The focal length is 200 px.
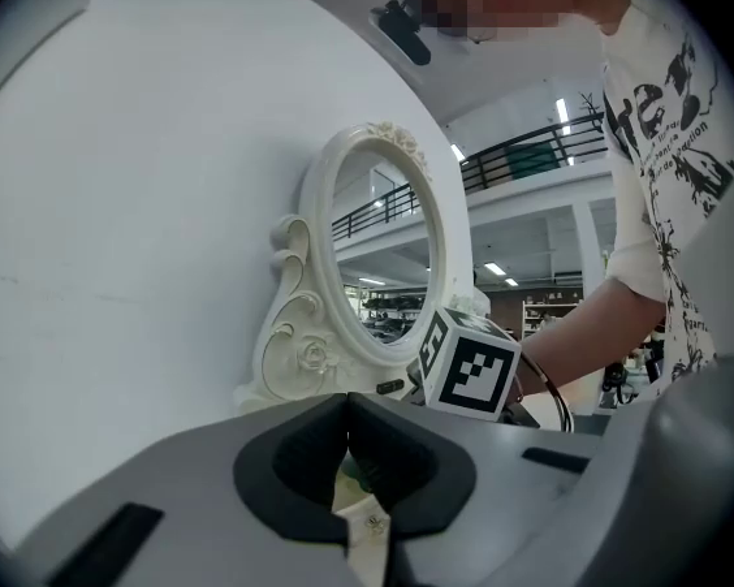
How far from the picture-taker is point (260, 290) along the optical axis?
323mm

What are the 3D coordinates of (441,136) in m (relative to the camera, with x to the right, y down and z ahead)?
(0.470, -0.950, 0.984)

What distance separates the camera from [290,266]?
314mm

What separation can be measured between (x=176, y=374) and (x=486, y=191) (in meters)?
3.333

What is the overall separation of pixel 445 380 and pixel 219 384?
0.352 m

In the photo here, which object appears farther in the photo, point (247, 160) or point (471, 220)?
point (471, 220)

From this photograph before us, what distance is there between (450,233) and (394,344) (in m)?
0.516

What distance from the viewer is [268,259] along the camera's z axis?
33.3 centimetres

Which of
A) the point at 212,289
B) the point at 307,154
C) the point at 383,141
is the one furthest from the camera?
the point at 383,141

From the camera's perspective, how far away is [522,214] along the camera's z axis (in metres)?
2.111

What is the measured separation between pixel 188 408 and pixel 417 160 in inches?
34.71

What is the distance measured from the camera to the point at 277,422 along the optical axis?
66 millimetres

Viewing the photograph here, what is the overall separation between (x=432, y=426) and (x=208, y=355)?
1.160 ft

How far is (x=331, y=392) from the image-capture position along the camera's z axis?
35.4 centimetres

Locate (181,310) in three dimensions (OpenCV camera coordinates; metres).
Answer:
(-0.298, 0.026, 0.239)

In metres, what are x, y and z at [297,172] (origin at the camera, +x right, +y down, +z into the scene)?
(-0.147, -0.266, 0.373)

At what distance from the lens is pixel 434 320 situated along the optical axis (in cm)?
18.8

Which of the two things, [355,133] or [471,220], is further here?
[471,220]

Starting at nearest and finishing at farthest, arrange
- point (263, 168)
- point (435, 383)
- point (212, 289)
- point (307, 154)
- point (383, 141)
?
point (435, 383) → point (212, 289) → point (263, 168) → point (307, 154) → point (383, 141)

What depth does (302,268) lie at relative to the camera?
325 millimetres

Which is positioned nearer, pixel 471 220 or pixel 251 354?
pixel 251 354

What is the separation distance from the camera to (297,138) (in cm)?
37.4

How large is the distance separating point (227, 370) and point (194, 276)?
0.171m
